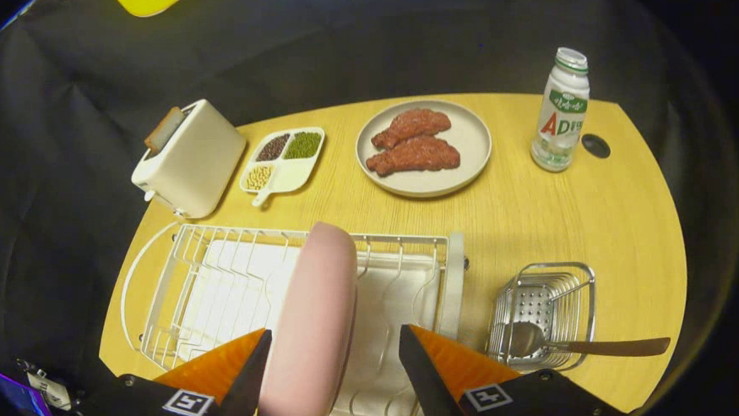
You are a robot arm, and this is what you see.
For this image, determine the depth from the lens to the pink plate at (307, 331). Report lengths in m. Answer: 0.101
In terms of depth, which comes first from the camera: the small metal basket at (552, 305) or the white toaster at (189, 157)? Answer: small metal basket
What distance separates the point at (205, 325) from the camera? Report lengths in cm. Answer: 31.7
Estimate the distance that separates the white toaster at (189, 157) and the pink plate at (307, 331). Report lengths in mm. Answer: 442
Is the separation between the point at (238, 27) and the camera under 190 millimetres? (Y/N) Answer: N
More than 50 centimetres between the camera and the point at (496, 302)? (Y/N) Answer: N
